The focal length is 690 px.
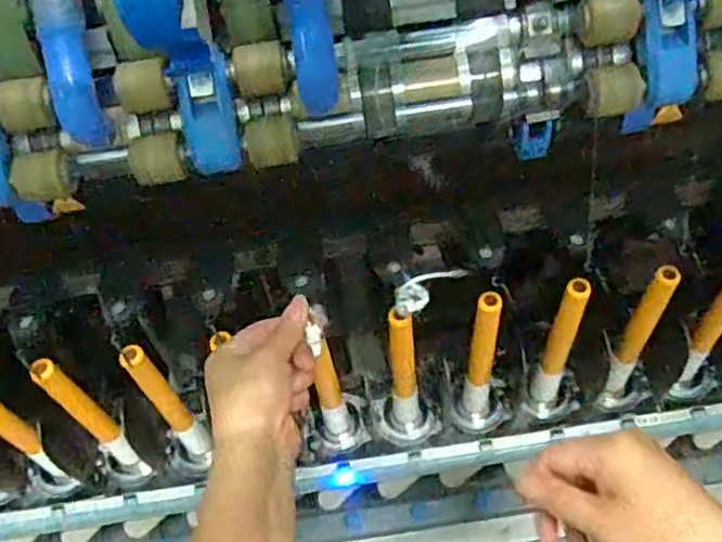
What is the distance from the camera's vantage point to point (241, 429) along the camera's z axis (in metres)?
0.418

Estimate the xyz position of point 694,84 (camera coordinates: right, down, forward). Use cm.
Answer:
(20.2, -11.3, 41.6)

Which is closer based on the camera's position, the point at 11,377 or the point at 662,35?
the point at 662,35

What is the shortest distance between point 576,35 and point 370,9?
0.128m

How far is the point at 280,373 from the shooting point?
18.09 inches

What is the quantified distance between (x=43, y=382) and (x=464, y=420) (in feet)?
1.267

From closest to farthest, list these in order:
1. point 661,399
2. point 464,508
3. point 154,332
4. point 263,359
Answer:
point 263,359 → point 154,332 → point 661,399 → point 464,508

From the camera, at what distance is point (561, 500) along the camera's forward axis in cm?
39.5

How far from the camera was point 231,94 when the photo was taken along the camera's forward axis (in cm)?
40.4

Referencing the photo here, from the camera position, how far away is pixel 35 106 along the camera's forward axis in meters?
0.398

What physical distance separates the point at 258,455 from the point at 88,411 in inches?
9.41

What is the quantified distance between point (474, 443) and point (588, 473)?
11.14 inches

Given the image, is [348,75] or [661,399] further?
[661,399]

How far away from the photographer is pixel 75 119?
0.402 m

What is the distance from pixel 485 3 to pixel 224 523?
34.3cm

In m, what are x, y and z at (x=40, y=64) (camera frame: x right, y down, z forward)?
(-0.183, -0.118, 0.393)

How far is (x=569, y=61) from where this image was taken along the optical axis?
430 mm

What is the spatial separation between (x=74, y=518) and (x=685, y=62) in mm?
649

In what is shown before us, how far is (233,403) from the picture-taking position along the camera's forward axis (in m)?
0.433

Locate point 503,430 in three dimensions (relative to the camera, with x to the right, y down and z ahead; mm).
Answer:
(141, 158, 678)

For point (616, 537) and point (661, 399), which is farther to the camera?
point (661, 399)

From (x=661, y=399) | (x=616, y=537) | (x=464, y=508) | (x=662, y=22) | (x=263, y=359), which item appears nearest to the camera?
(x=616, y=537)

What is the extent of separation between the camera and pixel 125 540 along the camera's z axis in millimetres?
750
